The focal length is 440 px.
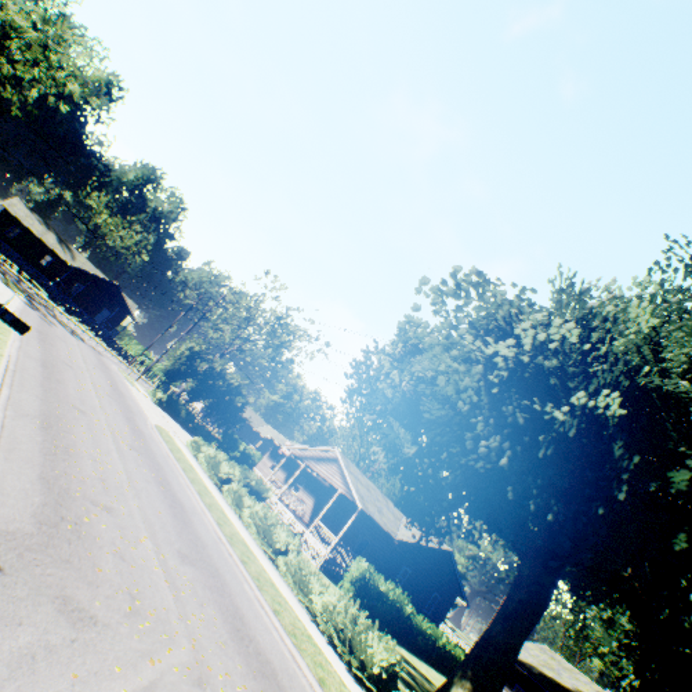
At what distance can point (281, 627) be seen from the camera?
1258 centimetres

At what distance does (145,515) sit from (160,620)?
4805mm

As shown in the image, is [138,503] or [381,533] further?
[381,533]

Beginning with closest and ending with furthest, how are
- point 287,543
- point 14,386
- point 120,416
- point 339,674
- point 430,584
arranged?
point 339,674 → point 14,386 → point 287,543 → point 120,416 → point 430,584

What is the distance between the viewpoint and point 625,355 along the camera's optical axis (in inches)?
583

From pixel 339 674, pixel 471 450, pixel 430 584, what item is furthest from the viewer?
pixel 430 584

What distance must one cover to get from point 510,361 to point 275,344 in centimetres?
5097

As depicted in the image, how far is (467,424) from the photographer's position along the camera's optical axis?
59.9 feet

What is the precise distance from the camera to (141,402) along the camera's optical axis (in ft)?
107

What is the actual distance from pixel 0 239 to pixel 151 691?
2731 inches

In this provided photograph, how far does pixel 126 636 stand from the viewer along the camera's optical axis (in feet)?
23.0

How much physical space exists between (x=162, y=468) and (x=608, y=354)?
1783 cm

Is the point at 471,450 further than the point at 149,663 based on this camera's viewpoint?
Yes

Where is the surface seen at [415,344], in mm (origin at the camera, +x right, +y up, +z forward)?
(3632, 60, 22961)

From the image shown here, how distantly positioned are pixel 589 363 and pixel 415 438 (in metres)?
8.44

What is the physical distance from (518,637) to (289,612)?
8.98m

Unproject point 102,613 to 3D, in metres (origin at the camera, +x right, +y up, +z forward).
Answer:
(-3.78, -4.18, 7.05)

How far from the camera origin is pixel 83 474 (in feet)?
38.2

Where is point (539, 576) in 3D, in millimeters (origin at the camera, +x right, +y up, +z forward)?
(7724, -9190, 17615)

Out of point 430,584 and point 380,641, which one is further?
point 430,584

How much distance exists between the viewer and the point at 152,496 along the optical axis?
14.6 metres

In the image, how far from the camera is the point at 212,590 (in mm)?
11405

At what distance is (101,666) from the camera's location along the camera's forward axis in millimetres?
6025
